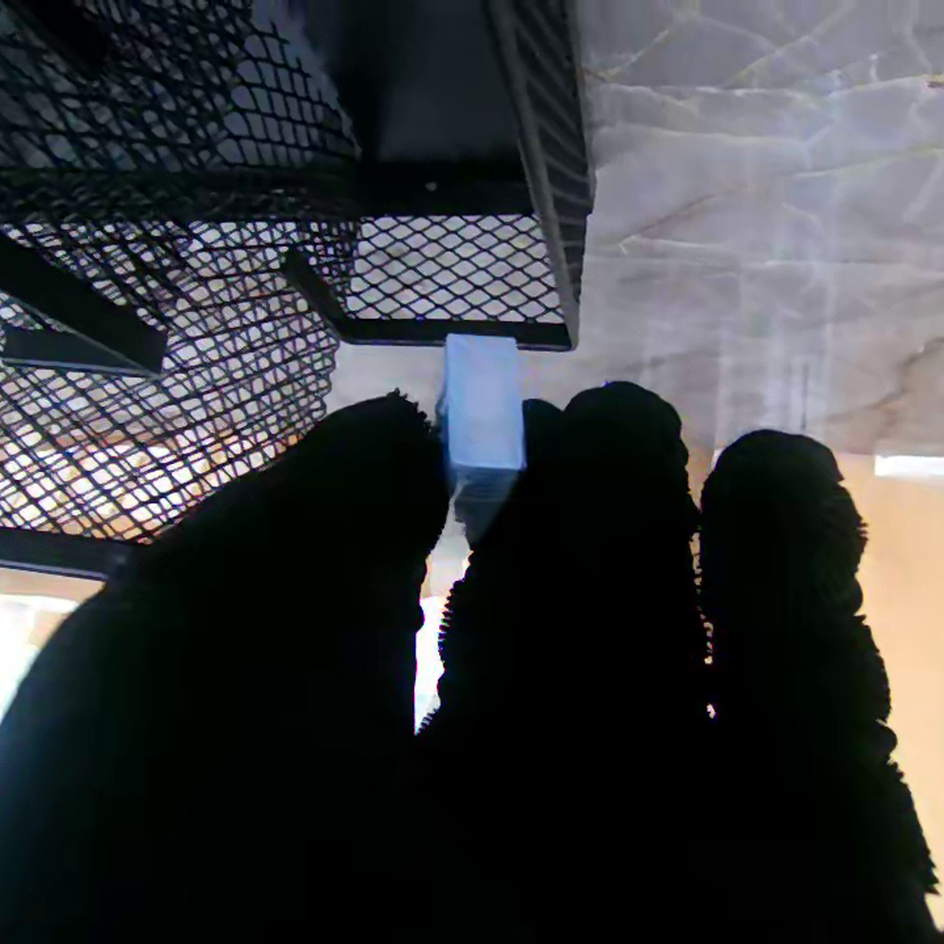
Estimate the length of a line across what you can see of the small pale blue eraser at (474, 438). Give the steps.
Real size: about 1.0 cm
Opposite edges: (444, 441), (523, 435)
Size in pixels = sqrt((523 - 444)^2 + (441 - 435)^2) = 79 px
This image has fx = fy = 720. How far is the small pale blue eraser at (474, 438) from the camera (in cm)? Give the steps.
Depth = focal length * real size / size in pixels = 720 * 1.0 / 79 = 9.1 cm
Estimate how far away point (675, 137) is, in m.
0.14
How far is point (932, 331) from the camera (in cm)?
20.7
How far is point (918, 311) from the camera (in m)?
0.20
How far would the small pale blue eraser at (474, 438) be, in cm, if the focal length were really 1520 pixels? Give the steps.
Depth = focal length * real size / size in pixels = 1520 * 1.0 / 79 = 19.2 cm
